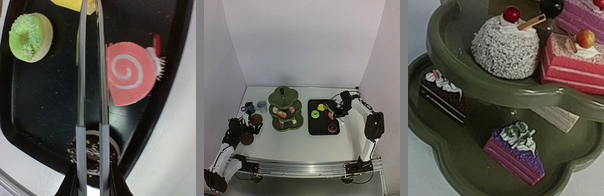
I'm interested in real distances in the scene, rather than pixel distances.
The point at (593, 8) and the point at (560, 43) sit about 8.2 cm from each other.
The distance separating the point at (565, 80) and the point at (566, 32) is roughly 8.2 cm.
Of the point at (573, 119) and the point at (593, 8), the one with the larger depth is the point at (573, 119).
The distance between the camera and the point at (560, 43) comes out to 21.6 cm.
